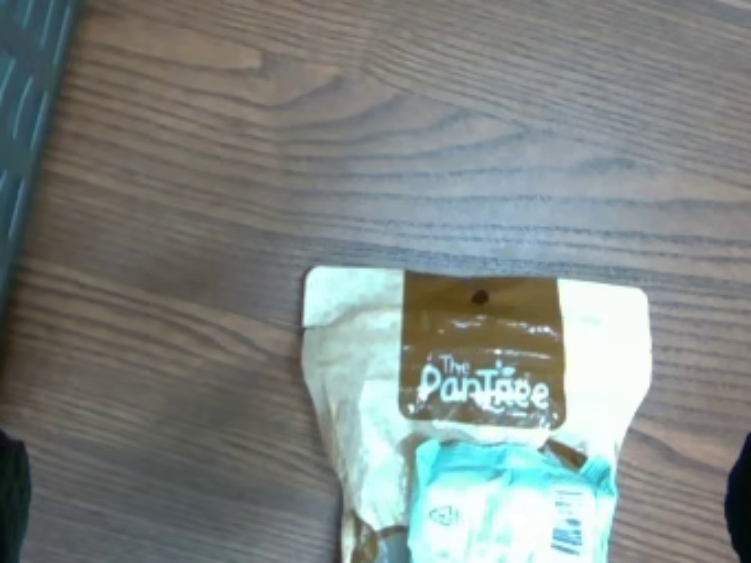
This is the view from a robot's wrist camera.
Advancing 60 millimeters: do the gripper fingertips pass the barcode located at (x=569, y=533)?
no
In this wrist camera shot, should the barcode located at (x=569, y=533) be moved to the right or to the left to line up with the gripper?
left
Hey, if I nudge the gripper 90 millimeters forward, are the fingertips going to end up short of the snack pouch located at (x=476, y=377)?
yes
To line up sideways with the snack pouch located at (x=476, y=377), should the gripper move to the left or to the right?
right
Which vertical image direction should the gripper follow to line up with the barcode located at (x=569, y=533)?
down
